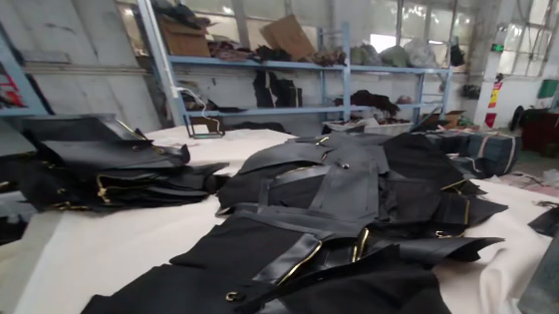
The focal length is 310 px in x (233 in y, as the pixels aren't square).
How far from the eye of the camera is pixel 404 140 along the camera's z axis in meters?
0.86

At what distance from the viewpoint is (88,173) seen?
1.00 metres

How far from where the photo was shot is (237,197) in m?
0.81

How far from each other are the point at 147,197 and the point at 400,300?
84.6cm

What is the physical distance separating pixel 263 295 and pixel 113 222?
621mm

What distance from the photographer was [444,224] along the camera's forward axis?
1.863 feet

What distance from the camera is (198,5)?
3977 mm

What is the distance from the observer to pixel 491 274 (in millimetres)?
370

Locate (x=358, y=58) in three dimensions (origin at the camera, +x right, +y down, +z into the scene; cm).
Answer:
(95.4, -148.7, 399.1)

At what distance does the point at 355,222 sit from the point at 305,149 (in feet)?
1.23

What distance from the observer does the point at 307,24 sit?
450.2 cm

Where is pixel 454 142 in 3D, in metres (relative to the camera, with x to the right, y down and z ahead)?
(1.177, -0.160, 2.003)

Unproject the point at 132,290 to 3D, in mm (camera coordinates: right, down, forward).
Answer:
(-233, 282, 516)

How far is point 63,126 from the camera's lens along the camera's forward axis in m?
1.12

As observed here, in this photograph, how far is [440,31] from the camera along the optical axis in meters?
5.07
